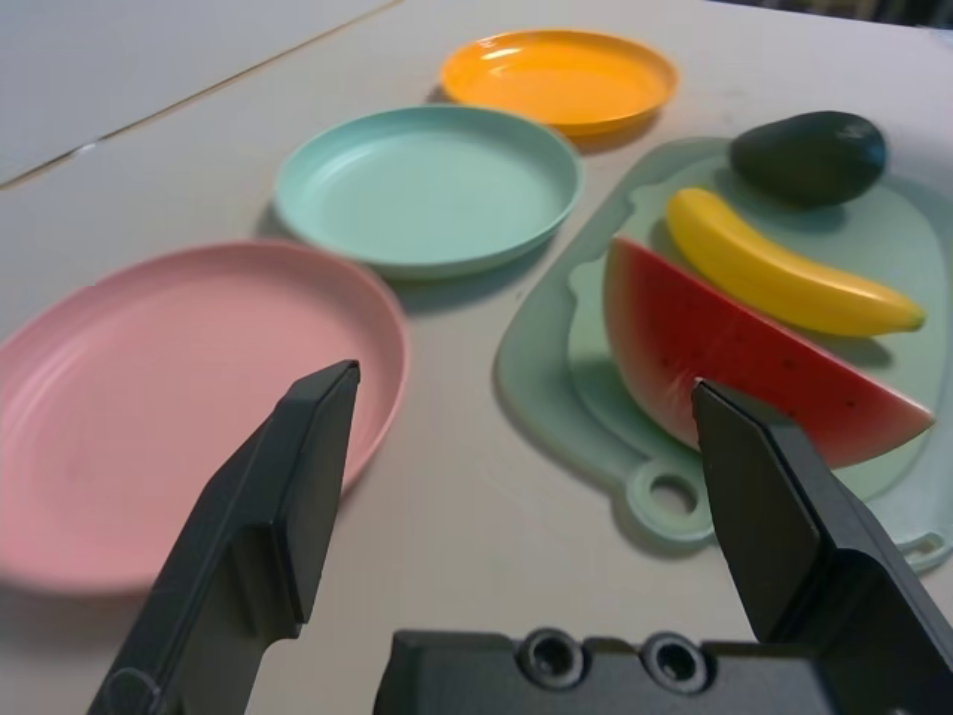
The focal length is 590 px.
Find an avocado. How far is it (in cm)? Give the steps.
Location: (812, 160)
Edges: (800, 115), (818, 205)
Size in the image = sqrt((818 - 800)**2 + (205 - 115)**2) = 92 px
Actual size ~ 5.9 cm
Depth = focal length * actual size / size in the image = 590 * 5.9 / 92 = 37.8 cm
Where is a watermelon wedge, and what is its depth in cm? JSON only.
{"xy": [676, 331], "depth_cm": 23.9}
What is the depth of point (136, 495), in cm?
24.7
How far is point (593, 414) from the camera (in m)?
0.268
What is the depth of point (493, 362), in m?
0.299
